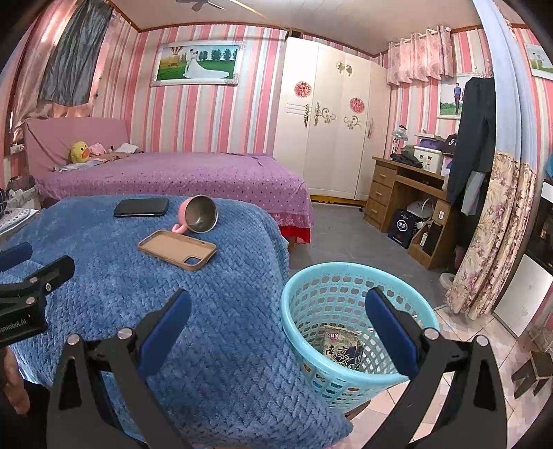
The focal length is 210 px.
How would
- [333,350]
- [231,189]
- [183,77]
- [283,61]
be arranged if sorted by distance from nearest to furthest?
[333,350] < [231,189] < [283,61] < [183,77]

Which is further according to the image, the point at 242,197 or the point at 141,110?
the point at 141,110

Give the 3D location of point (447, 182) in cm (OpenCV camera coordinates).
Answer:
(118.1, -30.6, 111.3)

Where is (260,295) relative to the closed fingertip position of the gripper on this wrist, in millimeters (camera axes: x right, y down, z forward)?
(-24, 56, 147)

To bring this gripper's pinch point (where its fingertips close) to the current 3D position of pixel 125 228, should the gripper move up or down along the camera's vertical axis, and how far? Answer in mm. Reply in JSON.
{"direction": "up", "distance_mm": 33}

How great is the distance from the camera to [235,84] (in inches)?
97.21

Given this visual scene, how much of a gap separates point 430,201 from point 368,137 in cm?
137.0

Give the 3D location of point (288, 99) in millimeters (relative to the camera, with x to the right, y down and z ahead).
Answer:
(133, -1488, 2169)

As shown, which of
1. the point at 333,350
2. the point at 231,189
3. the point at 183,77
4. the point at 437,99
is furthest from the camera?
the point at 183,77

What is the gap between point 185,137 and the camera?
266.6cm

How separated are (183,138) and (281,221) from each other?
7.714 ft

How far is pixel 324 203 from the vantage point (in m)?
2.680

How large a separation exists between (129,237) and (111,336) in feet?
0.851

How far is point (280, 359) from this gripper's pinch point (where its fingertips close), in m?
0.118

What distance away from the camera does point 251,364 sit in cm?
18.1

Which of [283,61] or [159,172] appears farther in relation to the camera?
[283,61]

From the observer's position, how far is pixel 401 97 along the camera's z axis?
2.129 metres

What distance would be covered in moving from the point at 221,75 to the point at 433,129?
2818mm

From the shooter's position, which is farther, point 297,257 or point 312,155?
point 312,155

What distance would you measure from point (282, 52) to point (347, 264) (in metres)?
2.994

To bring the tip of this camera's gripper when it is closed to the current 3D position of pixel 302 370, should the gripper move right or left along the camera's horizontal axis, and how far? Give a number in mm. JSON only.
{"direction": "right", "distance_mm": 26}

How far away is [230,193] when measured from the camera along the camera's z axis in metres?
1.118

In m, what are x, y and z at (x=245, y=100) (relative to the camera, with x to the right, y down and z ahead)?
(-0.443, -1.780, 2.611)

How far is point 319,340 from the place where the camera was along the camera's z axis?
0.422 m

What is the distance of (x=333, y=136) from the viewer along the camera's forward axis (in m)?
2.431

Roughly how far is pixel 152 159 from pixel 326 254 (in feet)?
5.698

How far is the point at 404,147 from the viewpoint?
2.010 m
